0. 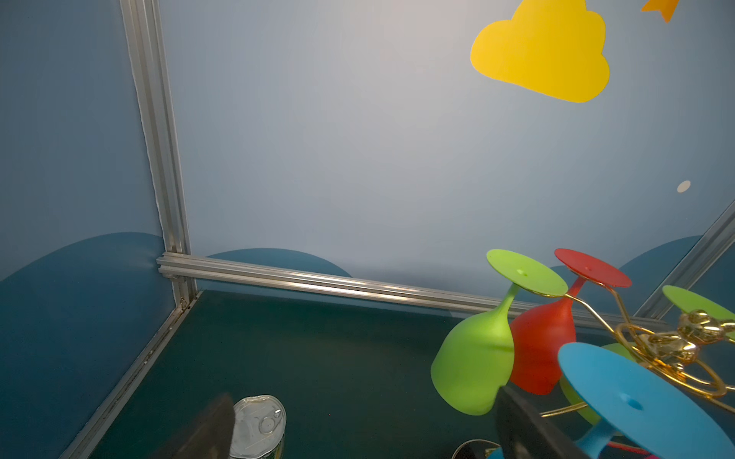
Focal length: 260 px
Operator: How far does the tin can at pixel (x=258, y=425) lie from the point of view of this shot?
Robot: ~12.3 inches
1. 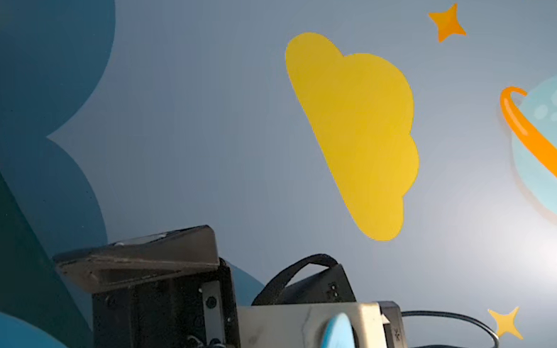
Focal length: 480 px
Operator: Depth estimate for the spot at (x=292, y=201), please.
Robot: ~32.6 inches
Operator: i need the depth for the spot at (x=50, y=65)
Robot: ~33.5 inches
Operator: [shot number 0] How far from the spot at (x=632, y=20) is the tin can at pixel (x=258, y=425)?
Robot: ~30.0 inches
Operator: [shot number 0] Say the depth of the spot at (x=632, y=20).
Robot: ~15.8 inches
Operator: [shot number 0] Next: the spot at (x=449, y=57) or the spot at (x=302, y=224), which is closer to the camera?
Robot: the spot at (x=449, y=57)
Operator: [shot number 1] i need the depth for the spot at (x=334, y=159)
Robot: ~32.0 inches
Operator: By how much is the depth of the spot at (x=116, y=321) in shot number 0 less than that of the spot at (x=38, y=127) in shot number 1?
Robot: 18.1 inches
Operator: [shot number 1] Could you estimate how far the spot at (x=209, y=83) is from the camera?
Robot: ~32.4 inches
